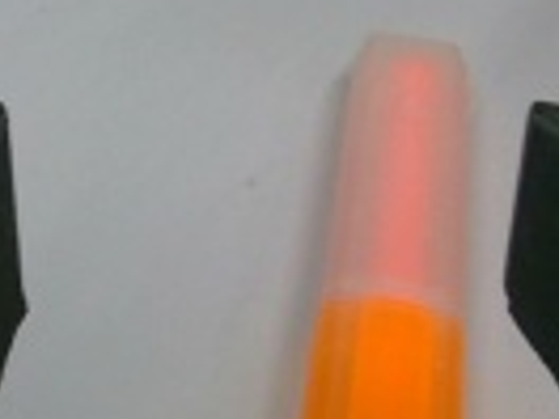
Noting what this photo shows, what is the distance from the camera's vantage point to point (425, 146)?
19.2 cm

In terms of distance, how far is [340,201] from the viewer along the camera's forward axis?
185mm

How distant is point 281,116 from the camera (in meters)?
0.22

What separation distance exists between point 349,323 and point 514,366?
0.122 feet

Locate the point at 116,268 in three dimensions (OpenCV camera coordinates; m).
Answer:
(-0.033, 0.012, 0.183)

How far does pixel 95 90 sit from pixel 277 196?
0.174 ft

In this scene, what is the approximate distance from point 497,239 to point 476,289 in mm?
15

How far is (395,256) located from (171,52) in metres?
0.09

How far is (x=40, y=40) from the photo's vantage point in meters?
0.23

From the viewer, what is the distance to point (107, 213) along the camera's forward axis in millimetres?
192

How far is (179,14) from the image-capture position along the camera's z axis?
9.39 inches

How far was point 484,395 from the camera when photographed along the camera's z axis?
0.565ft

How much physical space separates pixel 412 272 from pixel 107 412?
0.199 ft

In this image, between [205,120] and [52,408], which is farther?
[205,120]

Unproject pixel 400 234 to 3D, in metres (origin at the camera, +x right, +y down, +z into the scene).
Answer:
(0.022, 0.005, 0.176)

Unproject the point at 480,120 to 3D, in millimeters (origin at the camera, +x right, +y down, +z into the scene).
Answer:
(47, -21, 221)

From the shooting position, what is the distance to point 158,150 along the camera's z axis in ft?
0.68

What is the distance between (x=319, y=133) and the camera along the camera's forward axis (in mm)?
214

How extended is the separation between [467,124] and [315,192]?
0.04 m
